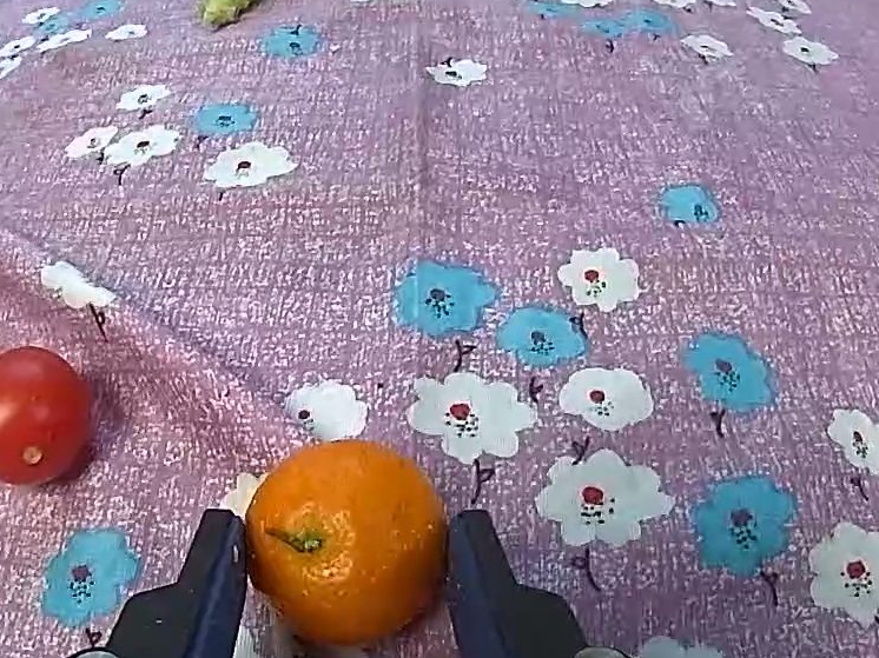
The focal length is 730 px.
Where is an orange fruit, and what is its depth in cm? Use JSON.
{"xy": [344, 524], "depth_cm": 11.2}
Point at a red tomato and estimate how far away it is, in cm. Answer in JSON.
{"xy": [24, 407], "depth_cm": 14.1}
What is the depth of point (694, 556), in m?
0.13
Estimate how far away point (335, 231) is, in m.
0.20
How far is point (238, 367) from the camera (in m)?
0.17
